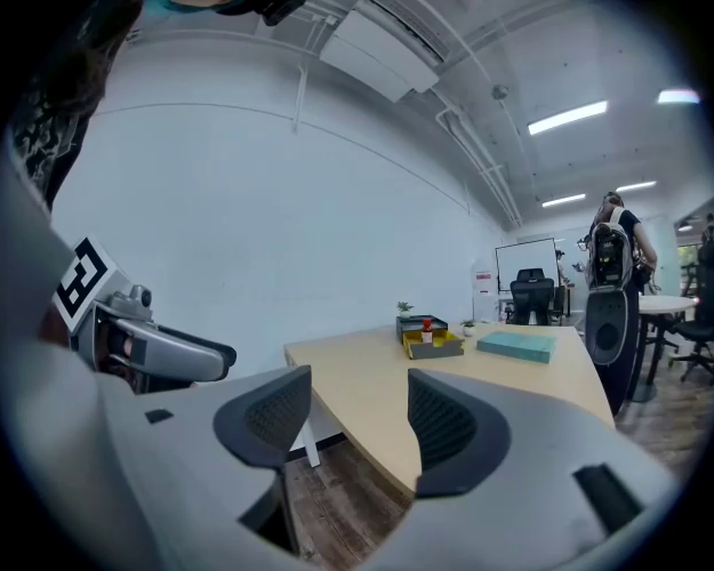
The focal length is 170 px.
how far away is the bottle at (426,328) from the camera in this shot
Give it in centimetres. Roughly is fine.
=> Approximately 65cm.
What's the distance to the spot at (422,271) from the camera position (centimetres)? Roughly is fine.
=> Approximately 150cm.
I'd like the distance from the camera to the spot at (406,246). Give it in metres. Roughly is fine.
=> Approximately 1.40m.
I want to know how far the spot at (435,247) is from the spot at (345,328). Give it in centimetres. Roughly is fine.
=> Approximately 129cm.
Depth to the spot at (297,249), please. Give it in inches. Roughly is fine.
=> Approximately 35in.
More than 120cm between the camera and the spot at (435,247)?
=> Yep.
